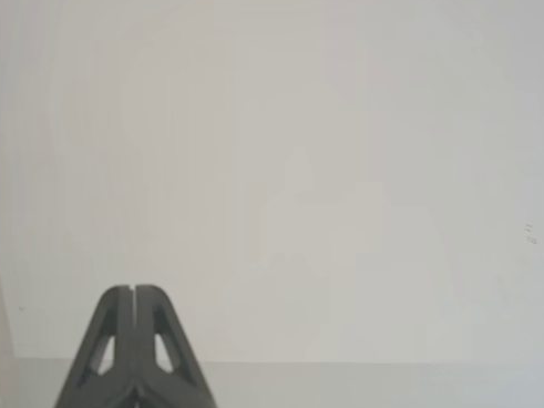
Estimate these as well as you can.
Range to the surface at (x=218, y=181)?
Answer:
53.2 cm
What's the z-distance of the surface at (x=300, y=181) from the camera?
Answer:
54.5 cm
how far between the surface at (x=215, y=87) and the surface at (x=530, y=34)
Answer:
26.7 cm
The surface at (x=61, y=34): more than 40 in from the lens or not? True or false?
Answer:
False
